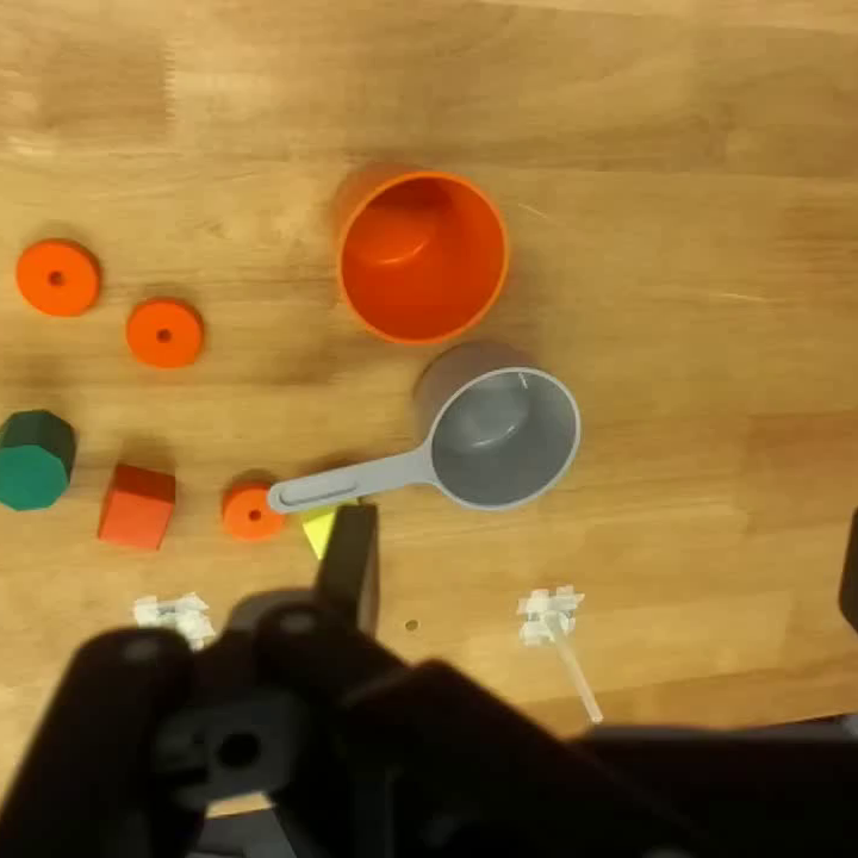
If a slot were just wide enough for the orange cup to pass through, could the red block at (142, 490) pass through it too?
Yes

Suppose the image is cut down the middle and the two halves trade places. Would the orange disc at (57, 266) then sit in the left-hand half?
No

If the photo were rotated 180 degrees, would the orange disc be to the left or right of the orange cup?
Right

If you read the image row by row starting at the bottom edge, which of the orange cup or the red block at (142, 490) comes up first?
The red block

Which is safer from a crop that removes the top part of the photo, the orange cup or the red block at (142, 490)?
The red block

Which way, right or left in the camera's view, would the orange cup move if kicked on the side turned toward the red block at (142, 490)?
Right

